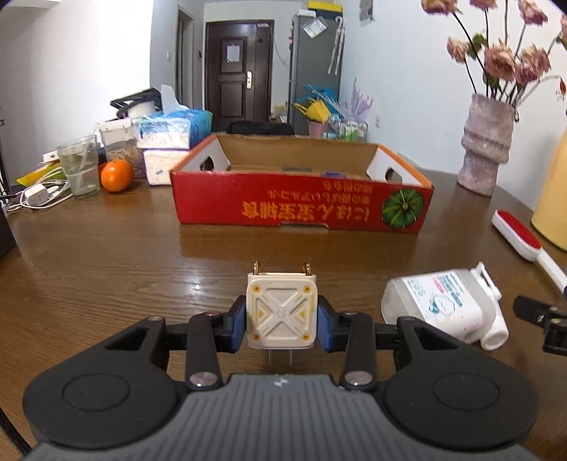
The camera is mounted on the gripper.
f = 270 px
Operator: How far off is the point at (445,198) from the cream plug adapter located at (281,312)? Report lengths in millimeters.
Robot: ~486mm
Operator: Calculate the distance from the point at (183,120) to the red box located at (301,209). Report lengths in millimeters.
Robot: ~252mm
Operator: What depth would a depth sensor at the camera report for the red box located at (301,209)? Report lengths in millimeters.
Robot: ~314mm
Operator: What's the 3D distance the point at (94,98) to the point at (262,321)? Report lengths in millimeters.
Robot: ~3152mm
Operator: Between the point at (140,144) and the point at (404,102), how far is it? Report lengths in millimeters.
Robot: ~1496mm
